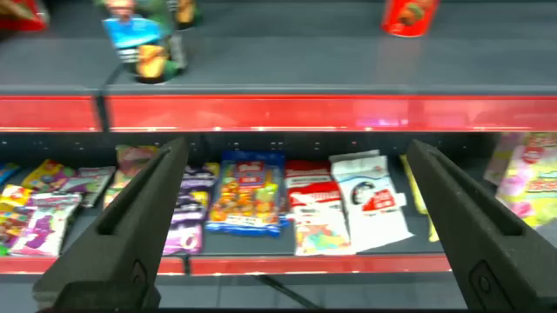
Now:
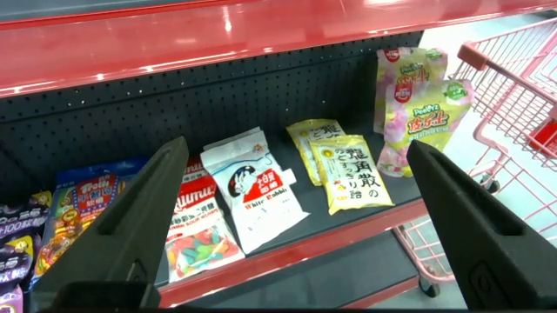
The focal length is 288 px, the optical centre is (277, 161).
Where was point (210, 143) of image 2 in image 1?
[336, 154]
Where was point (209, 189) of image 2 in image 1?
[336, 193]
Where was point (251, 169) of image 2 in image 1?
[371, 186]
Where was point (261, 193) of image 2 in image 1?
[376, 207]
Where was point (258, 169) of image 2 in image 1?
[377, 187]
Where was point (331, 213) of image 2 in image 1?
[431, 240]
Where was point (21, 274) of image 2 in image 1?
[199, 217]
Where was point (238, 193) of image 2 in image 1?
[358, 202]
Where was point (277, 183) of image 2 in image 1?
[390, 203]
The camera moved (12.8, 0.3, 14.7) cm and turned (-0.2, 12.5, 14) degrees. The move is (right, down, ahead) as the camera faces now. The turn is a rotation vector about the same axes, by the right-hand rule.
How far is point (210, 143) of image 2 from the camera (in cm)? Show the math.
Match in image 1: (336, 154)
Lens distortion: small
Without the rotation = (336, 154) rotated by (0.2, -12.5, -14) degrees = (269, 147)
Shift in x = 269 - 210 = 59 px
Pixels from centre = 269 - 277 = -8 px
Depth = (focal length · move right - pixels from centre · move ahead) / shift = (288 · 12.8 - (-8) · 14.7) / 59 = (3686.4 - (-117.6)) / 59 = 3804 / 59 = 64.5 cm
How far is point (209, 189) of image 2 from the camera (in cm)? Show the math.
Match in image 1: (336, 193)
Lens distortion: small
Without the rotation = (336, 193) rotated by (0.2, -12.5, -14) degrees = (279, 184)
Shift in x = 279 - 209 = 70 px
Pixels from centre = 279 - 277 = 2 px
Depth = (focal length · move right - pixels from centre · move ahead) / shift = (288 · 12.8 - 2 · 14.7) / 70 = (3686.4 - 29.4) / 70 = 3657 / 70 = 52.2 cm
